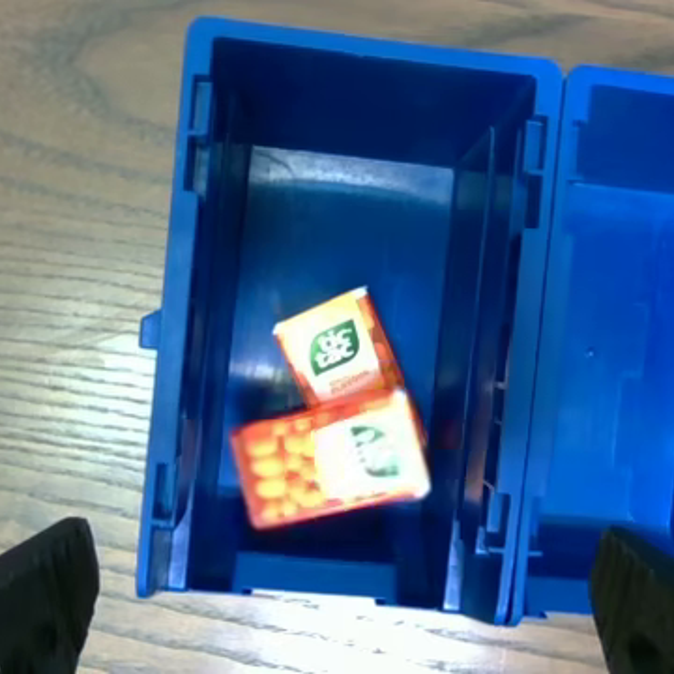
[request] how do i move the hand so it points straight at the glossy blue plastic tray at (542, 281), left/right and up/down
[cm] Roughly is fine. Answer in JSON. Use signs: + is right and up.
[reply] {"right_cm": 5, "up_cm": 2}
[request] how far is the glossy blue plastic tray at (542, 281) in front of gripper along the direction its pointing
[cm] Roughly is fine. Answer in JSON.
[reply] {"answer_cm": 8}
